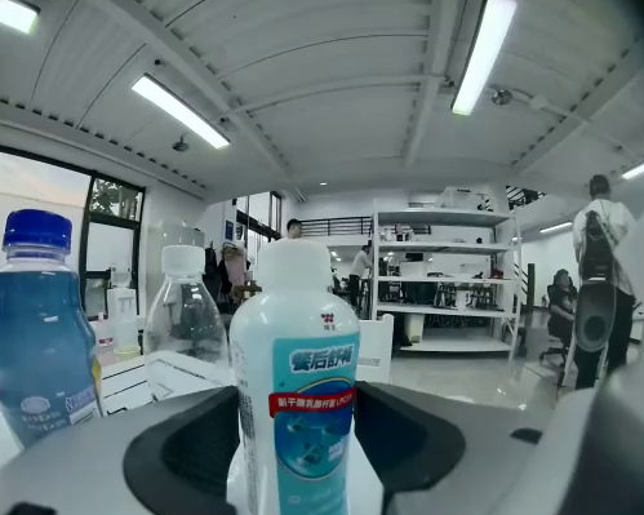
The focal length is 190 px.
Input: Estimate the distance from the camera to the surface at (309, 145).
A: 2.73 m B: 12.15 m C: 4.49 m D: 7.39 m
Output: A
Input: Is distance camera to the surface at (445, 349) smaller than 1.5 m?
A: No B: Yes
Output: A
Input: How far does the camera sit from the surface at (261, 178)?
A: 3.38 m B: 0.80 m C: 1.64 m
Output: A
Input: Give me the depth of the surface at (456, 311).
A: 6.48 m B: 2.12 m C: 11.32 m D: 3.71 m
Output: B
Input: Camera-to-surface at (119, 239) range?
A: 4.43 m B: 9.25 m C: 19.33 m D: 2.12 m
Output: D
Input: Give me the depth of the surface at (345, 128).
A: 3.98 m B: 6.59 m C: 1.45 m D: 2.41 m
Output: D
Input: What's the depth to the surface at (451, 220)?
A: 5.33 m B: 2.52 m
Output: B
